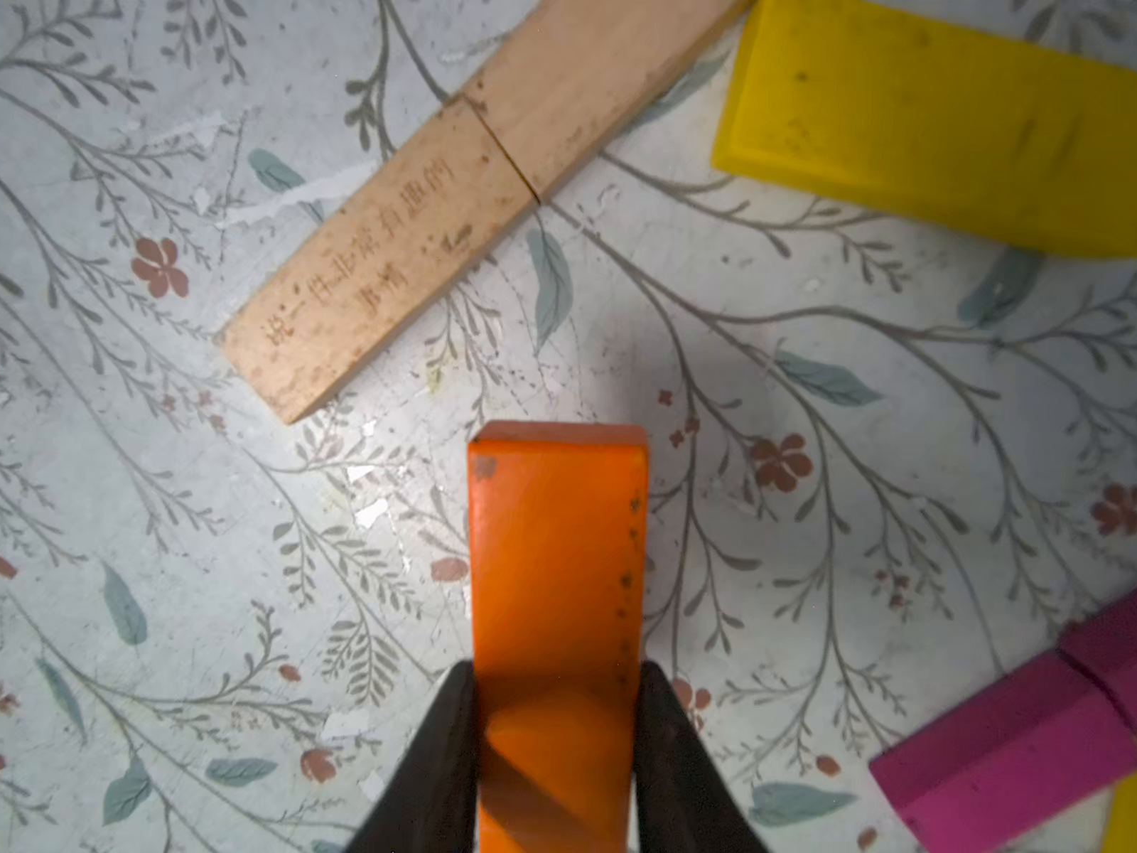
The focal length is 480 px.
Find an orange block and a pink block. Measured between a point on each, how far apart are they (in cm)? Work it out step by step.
Orange block: pixel (557, 478), depth ≈ 8.2 cm
Pink block: pixel (1031, 744), depth ≈ 12.8 cm
Difference in the image plane ≈ 14.5 cm
Depth difference = 12.8 − 8.2 = 4.6 cm
Straight-line distance = √(difference in the image plane² + depth difference²) = √(14.5² + 4.6²) = 15.2 cm
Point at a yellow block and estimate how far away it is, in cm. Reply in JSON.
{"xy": [903, 114], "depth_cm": 9.5}
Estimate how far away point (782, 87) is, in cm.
9.4
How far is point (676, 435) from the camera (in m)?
0.125
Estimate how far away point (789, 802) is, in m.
0.151
